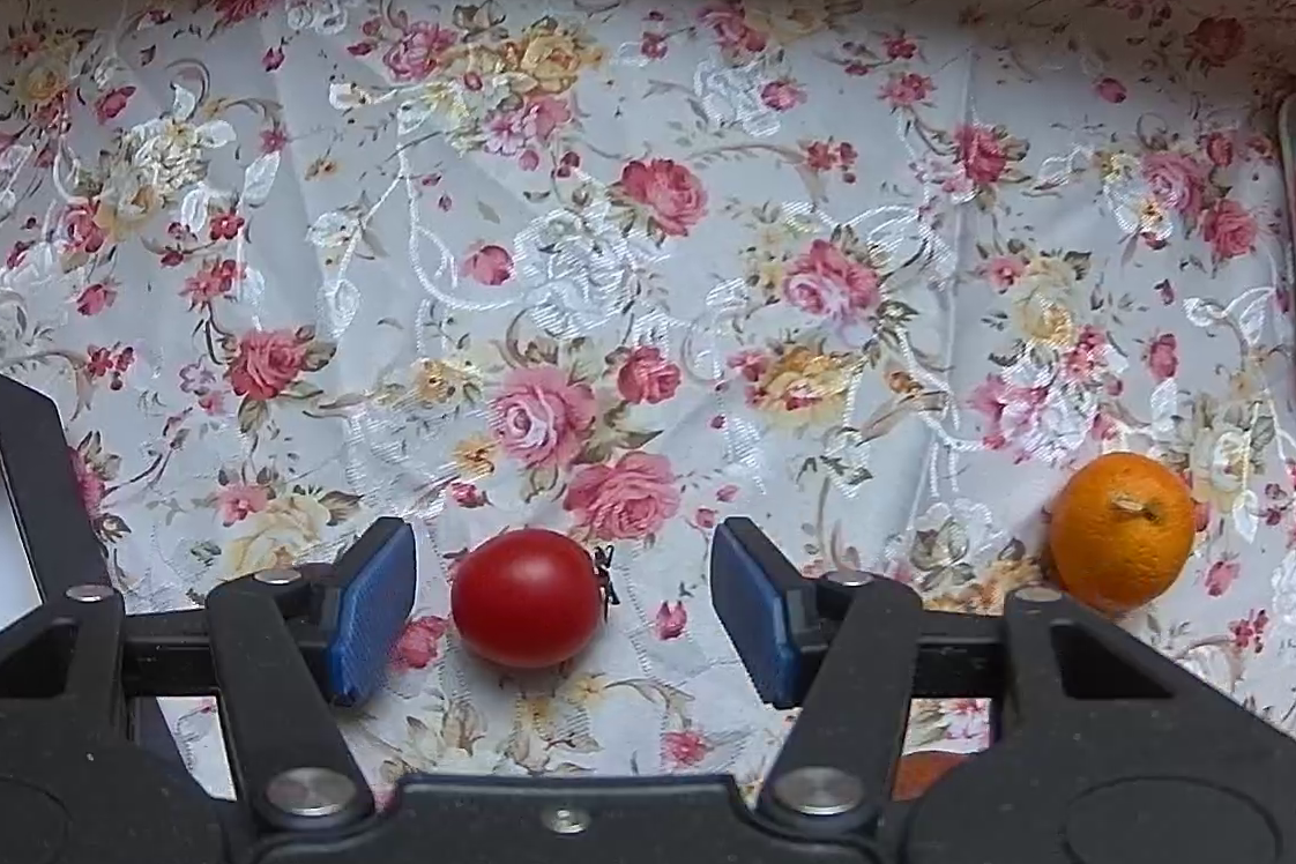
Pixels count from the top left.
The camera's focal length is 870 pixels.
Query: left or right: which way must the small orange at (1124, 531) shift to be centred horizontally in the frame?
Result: left
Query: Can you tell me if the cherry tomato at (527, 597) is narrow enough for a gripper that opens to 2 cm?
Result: no
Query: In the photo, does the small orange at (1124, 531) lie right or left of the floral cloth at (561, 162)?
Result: right
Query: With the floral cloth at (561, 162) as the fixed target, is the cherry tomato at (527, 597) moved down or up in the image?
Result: up
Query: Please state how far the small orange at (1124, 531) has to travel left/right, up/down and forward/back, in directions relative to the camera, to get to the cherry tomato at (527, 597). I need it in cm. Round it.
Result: 15 to the left, 1 down and 1 forward
